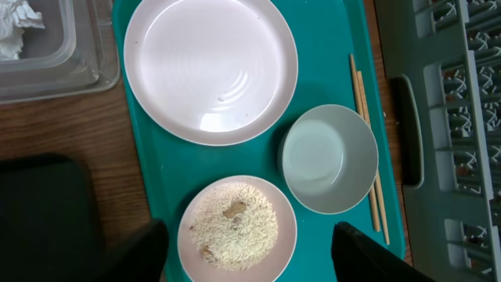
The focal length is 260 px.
<question>What move in the gripper's own frame would carry the fingertips to the white tissue (millimeters)?</question>
<answer>197 left; 74 up; 168 forward</answer>
<question>In the gripper's own frame, what is the left/right and up/down move toward the white plate near (x=211, y=54) (millimeters)?</question>
<answer>45 left; 35 up</answer>
<question>distance gripper fingertips→the teal tray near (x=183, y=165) (millimeters)?</question>
<answer>199</answer>
<question>fingertips to the small white bowl near (x=327, y=152) under 100 millimetres?</question>
<answer>No</answer>
<question>Advance the TCP 100 millimetres along its approach direction: would it remain short of the white plate near (x=211, y=54)?</question>
<answer>Yes</answer>
